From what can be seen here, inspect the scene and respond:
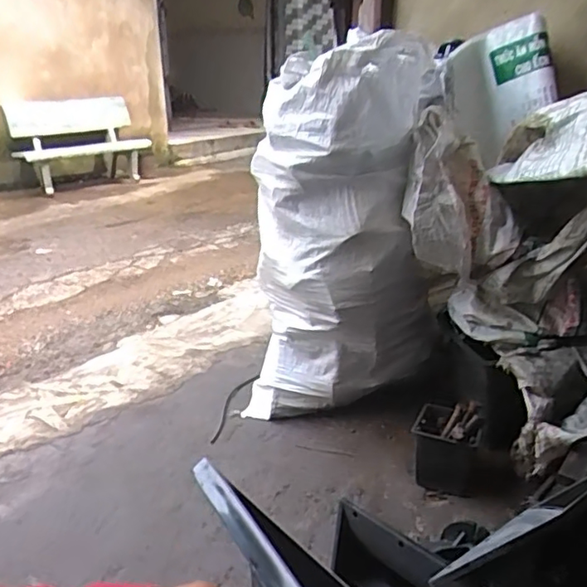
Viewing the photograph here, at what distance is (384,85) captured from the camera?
1.283 m

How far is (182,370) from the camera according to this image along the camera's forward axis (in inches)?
69.28

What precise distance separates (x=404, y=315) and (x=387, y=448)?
0.316 m

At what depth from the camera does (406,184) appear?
1.326 metres

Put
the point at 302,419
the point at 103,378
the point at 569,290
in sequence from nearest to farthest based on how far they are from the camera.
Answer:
the point at 569,290
the point at 302,419
the point at 103,378

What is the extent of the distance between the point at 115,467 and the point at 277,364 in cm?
44.5

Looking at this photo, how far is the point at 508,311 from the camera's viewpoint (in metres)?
1.295

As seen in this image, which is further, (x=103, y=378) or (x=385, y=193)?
(x=103, y=378)

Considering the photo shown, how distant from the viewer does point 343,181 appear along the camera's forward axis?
1.308m

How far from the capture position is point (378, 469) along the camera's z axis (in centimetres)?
132.5

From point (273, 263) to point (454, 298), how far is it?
42.9 cm

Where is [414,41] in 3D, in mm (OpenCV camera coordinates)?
(252, -525, 1244)

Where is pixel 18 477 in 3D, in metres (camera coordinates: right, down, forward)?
(-0.612, 0.411, 1.329)

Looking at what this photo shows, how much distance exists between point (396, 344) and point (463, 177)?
0.440 meters

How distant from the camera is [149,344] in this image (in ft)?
6.785

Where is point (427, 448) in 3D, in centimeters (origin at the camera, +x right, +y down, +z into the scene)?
(29.3, 34.0, 130.6)

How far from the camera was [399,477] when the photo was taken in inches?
50.99

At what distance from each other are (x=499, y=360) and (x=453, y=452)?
0.225 metres

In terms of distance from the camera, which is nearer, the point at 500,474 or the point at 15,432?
the point at 500,474

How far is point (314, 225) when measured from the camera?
1337 millimetres

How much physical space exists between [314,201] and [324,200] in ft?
0.074

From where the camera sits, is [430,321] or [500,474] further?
[430,321]

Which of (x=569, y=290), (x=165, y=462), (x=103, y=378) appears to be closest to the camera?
(x=569, y=290)
